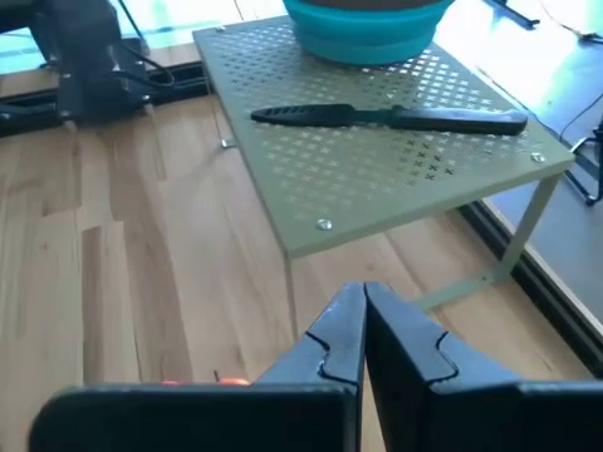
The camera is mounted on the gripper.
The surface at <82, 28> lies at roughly 522 mm from the camera.
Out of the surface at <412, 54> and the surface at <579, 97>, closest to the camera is the surface at <412, 54>.
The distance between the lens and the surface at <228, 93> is 361 mm.
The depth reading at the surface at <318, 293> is 399 mm.
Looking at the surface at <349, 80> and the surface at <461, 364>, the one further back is the surface at <349, 80>.
